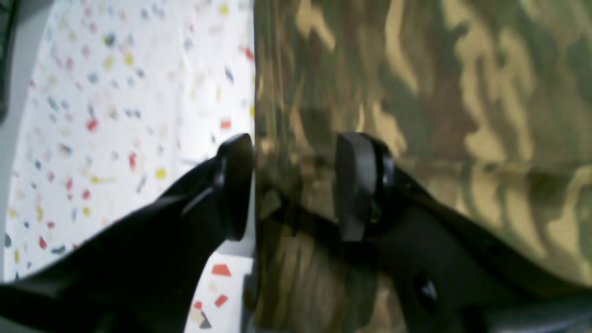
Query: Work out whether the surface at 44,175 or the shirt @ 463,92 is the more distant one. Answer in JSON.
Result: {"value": "surface at 44,175"}
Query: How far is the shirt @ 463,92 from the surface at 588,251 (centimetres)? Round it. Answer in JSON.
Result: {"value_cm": 9}
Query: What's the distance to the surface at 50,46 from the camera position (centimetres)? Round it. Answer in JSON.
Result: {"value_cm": 26}
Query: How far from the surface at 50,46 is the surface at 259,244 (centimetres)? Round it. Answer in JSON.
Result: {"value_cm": 31}
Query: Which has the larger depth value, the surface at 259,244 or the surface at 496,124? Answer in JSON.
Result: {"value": "surface at 259,244"}
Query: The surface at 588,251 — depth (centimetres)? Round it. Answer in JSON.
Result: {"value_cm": 11}
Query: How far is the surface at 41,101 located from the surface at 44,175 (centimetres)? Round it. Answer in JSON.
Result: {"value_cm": 8}
